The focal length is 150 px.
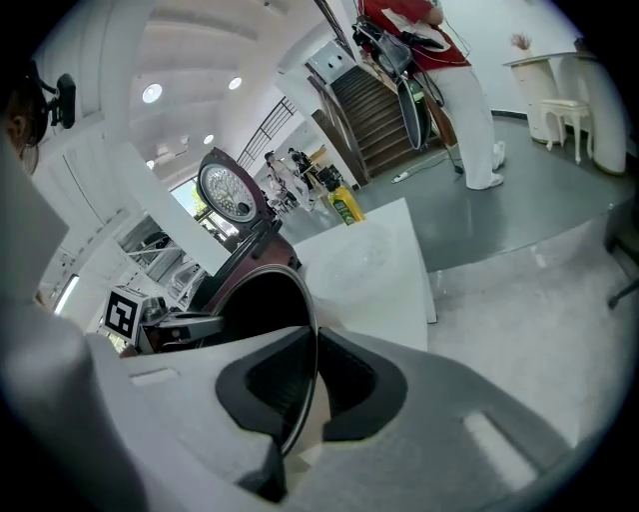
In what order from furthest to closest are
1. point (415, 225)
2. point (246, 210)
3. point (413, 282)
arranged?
point (415, 225)
point (246, 210)
point (413, 282)

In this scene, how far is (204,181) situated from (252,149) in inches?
271.01

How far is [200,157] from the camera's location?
15.637 ft

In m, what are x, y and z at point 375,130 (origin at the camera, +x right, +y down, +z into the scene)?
(1.054, -2.124, 2.120)

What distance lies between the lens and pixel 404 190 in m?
1.394

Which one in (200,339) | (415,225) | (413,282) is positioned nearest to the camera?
(200,339)

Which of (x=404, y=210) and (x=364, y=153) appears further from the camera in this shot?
(x=364, y=153)

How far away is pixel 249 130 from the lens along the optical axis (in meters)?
4.821

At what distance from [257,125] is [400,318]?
716.9cm

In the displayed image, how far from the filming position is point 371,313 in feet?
0.766

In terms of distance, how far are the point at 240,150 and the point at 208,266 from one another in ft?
21.513

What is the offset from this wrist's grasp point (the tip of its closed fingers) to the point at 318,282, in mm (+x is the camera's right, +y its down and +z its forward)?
(13, 31, 296)

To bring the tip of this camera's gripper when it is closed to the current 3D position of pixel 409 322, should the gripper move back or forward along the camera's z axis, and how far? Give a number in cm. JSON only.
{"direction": "forward", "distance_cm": 7.4}

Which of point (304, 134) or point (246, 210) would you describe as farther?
point (304, 134)

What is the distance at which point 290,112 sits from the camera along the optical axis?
4222mm

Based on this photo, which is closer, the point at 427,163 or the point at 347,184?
the point at 427,163

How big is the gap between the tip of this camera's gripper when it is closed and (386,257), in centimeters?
25.3

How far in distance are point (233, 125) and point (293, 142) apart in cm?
274.2

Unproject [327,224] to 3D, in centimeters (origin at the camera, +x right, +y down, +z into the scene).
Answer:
(17.3, -38.8, 212.6)

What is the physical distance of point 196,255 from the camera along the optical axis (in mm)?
1194

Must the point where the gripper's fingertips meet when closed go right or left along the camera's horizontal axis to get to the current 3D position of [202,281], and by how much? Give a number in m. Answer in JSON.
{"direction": "left", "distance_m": 0.226}

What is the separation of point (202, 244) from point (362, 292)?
1521mm

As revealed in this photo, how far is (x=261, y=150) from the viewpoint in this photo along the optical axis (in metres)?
5.426

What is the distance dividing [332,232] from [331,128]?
6.644ft

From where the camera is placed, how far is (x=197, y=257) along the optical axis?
120.0cm

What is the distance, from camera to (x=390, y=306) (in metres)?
0.219

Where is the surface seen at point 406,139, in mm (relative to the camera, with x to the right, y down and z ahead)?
(1371, -1687, 1753)
